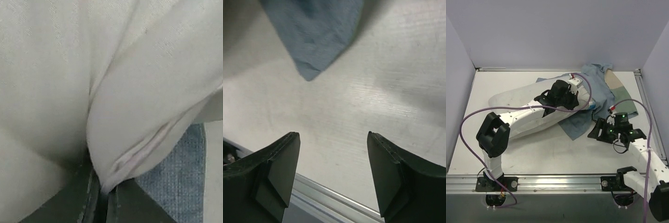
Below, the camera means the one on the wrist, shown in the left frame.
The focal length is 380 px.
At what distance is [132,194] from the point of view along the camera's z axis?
0.321 feet

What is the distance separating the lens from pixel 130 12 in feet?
0.326

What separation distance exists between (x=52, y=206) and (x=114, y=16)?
0.164 feet

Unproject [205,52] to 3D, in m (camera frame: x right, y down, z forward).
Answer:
(0.027, -0.017, 0.107)

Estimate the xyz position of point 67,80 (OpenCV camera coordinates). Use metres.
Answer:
(-0.012, -0.008, 0.102)

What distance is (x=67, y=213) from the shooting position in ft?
0.280

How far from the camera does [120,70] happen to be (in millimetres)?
105

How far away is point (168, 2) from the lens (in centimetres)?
10.3

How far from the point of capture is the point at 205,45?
0.106 meters

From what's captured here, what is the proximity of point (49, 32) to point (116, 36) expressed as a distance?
17 millimetres

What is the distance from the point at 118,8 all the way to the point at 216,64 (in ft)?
0.114

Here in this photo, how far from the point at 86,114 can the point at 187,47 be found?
0.112 feet

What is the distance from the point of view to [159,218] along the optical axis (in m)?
0.082

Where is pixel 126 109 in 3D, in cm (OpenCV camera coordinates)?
(0.4, -0.1, 10.7)

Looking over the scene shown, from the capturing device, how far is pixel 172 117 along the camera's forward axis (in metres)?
0.111

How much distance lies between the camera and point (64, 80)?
0.335 ft
